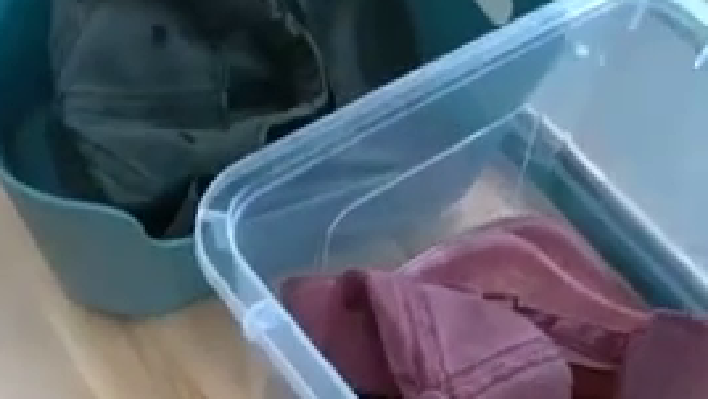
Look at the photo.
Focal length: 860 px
The spot at pixel column 569, row 48 — depth?
Answer: 39.2 cm
Is the spot at pixel column 497, row 104 at a shallower depth than the spot at pixel column 614, row 175?
Answer: Yes
From this vantage point, how far off is the spot at pixel column 537, row 120?
Answer: 42.0 cm
What's the distance between the spot at pixel column 460, row 122 and the spot at pixel column 614, row 175?
Answer: 13.8 cm
Between the spot at pixel column 460, row 122 and the spot at pixel column 310, row 40, what's closest to the camera?
Answer: The spot at pixel column 460, row 122
